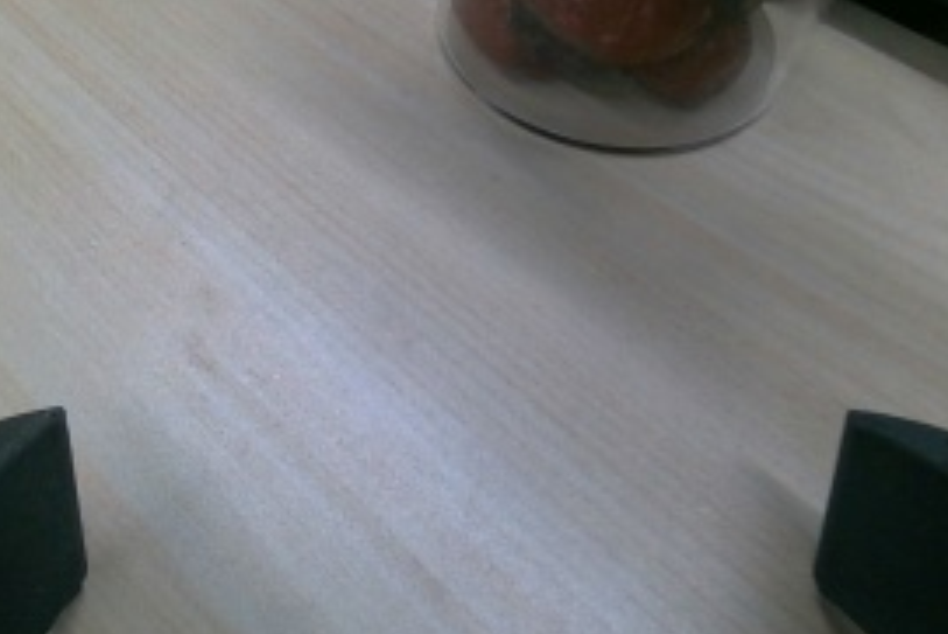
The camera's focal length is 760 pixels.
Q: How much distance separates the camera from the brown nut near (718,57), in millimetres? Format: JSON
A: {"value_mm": 115}
